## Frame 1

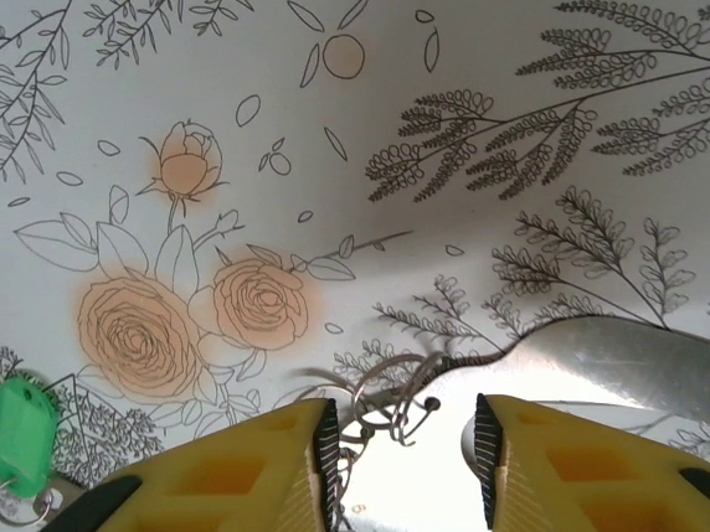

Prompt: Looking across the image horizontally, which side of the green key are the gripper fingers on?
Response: right

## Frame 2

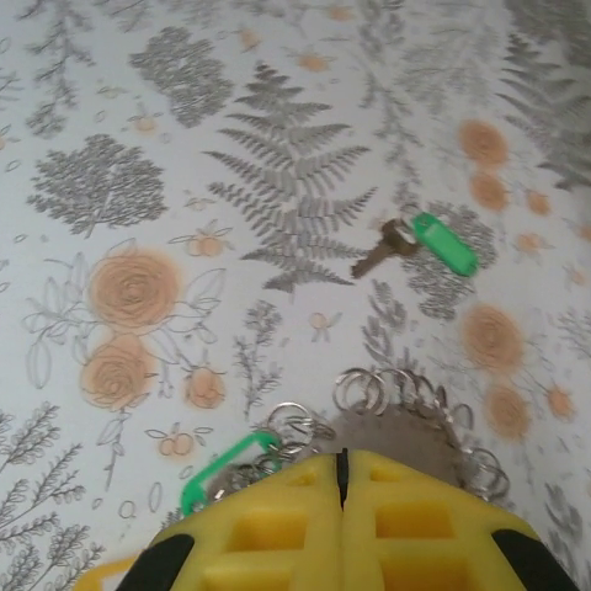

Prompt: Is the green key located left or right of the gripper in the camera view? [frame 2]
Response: right

